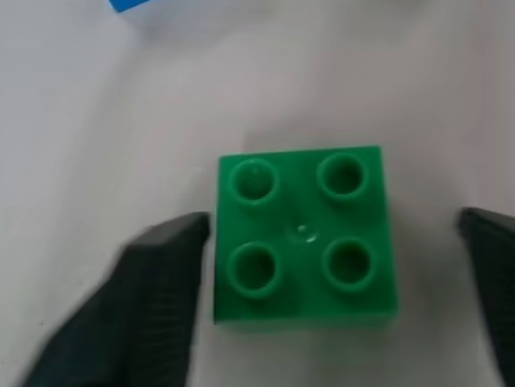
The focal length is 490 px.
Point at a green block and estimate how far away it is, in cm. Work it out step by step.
Position in the image: (301, 218)
Opposite edges: (299, 151), (306, 325)
Size in pixels = √((306 - 299)² + (325 - 151)²) = 174 px
Real size ≈ 3.3 cm
Depth = focal length × real size / size in pixels = 490 × 3.3 / 174 = 9.3 cm
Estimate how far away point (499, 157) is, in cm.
11.7
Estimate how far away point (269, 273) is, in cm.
9.1
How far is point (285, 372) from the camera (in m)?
0.10
